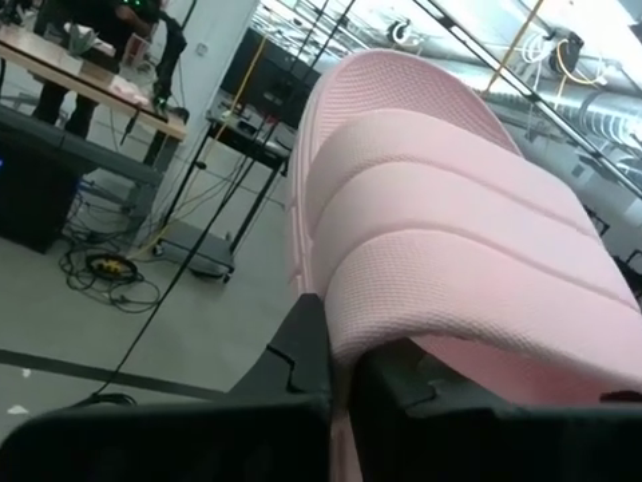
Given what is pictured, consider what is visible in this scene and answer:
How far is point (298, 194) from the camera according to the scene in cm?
13.2

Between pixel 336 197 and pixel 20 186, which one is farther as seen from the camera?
pixel 20 186

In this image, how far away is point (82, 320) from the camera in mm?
1948

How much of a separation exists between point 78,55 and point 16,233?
1.031m

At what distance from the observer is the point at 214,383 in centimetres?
209.6

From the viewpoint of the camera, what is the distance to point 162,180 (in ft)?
8.416

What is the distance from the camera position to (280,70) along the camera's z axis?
247.0cm

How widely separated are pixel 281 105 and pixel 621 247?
4057 mm

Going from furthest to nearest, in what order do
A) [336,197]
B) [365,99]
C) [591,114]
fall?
[591,114]
[365,99]
[336,197]

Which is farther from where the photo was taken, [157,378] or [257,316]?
[257,316]

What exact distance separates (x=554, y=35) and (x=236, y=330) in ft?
13.235

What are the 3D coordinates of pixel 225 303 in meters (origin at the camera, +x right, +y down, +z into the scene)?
(-0.627, 0.406, 2.797)

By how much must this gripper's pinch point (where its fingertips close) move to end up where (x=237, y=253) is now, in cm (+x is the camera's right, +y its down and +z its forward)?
(-70.3, 8.5, 345.8)

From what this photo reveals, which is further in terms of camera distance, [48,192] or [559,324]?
[48,192]

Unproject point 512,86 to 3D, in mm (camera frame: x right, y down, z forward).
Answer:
(1927, -1556, 4439)

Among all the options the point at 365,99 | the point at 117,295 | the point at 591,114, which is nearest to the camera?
the point at 365,99

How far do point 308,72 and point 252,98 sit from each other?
0.357 meters

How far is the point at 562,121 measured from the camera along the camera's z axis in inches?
174.26

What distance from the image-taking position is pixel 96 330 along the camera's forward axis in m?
1.953

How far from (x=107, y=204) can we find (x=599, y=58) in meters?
4.492

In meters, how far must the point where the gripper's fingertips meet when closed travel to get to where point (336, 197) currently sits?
0.033

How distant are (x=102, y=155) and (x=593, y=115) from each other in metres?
4.437

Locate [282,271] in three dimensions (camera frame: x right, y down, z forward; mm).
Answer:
(-338, 263, 3771)

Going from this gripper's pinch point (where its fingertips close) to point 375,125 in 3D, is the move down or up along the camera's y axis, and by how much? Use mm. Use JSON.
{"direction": "up", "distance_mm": 54}

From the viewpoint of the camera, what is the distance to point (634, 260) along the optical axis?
4622 millimetres

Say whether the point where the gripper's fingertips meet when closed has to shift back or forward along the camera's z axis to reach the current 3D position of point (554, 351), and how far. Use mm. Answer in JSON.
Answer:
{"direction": "back", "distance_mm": 19}

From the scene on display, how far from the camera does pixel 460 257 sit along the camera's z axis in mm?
95
